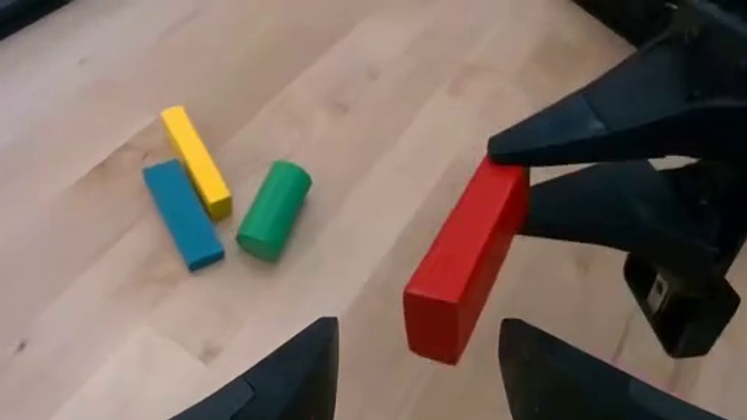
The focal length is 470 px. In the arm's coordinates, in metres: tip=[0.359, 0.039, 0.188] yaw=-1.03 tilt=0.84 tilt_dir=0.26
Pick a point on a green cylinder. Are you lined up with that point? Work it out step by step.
Green cylinder: at (271, 210)
Spot straight below the gripper: (405, 355)
Offset right in the picture ~ -0.030 m
Offset up in the picture ~ 0.129 m
Picture right, in the arm's axes = (cos(yaw), sin(yaw)) = (cos(-1.03), sin(-1.03)) = (0.515, -0.857)
Picture up, in the arm's axes = (-sin(yaw), cos(yaw)) = (0.857, 0.515)
Move = offset right * picture right + offset up * picture up = -0.030 * (0.515, -0.857) + 0.129 * (0.857, 0.515) = (0.095, 0.092) m
New position = tip + move = (0.359, 0.039) + (0.095, 0.092) = (0.454, 0.131) m
Length of the move = sqrt(0.095**2 + 0.092**2) = 0.132 m
Lined up (within 0.02 m)? 0.132 >= 0.02, so no
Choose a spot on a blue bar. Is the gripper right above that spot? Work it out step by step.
Blue bar: at (182, 214)
Spot straight below the gripper: (405, 355)
Offset right in the picture ~ -0.083 m
Offset up in the picture ~ 0.124 m
Picture right, in the arm's axes = (cos(yaw), sin(yaw)) = (cos(-1.03), sin(-1.03)) = (0.515, -0.857)
Picture up, in the arm's axes = (-sin(yaw), cos(yaw)) = (0.857, 0.515)
Move = offset right * picture right + offset up * picture up = -0.083 * (0.515, -0.857) + 0.124 * (0.857, 0.515) = (0.064, 0.135) m
New position = tip + move = (0.359, 0.039) + (0.064, 0.135) = (0.423, 0.174) m
Length of the move = sqrt(0.064**2 + 0.135**2) = 0.149 m
Lined up (within 0.02 m)? 0.149 >= 0.02, so no
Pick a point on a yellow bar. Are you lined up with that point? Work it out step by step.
Yellow bar: at (196, 159)
Spot straight below the gripper: (405, 355)
Offset right in the picture ~ -0.081 m
Offset up in the picture ~ 0.159 m
Picture right, in the arm's axes = (cos(yaw), sin(yaw)) = (cos(-1.03), sin(-1.03)) = (0.515, -0.857)
Picture up, in the arm's axes = (-sin(yaw), cos(yaw)) = (0.857, 0.515)
Move = offset right * picture right + offset up * picture up = -0.081 * (0.515, -0.857) + 0.159 * (0.857, 0.515) = (0.095, 0.151) m
New position = tip + move = (0.359, 0.039) + (0.095, 0.151) = (0.454, 0.190) m
Length of the move = sqrt(0.095**2 + 0.151**2) = 0.178 m
Lined up (within 0.02 m)? 0.178 >= 0.02, so no
